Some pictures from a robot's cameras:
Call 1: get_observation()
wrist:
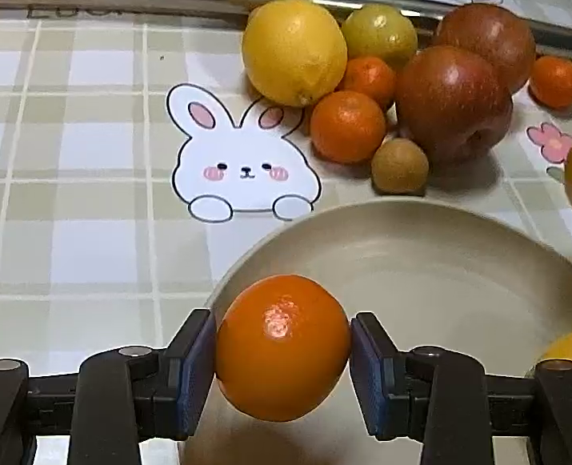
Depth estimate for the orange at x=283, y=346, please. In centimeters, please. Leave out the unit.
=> 13.5
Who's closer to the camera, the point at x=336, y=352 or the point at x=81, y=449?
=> point at x=81, y=449
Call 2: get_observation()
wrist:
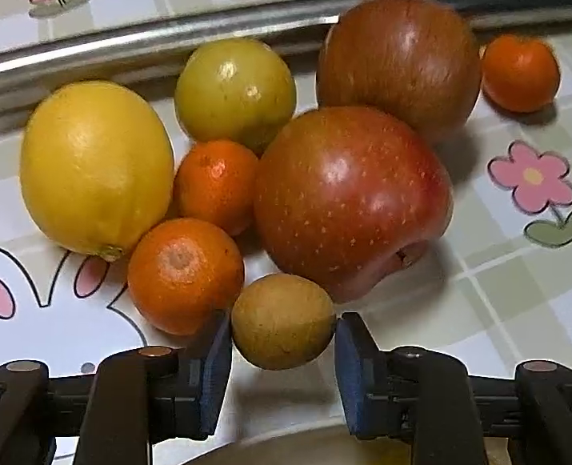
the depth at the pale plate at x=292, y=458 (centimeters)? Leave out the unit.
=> 15.8
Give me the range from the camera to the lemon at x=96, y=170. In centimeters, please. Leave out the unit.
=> 19.1
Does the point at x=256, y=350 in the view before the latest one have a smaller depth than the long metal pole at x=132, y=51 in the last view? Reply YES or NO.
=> YES
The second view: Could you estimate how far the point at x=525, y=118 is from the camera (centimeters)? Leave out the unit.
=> 27.4
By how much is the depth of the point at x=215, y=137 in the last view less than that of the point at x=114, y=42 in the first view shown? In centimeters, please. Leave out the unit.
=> 11.0
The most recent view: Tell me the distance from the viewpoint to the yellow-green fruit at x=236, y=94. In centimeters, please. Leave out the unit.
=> 22.2
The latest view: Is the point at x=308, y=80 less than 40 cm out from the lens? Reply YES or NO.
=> YES
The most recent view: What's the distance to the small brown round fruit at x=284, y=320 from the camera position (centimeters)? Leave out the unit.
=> 13.8
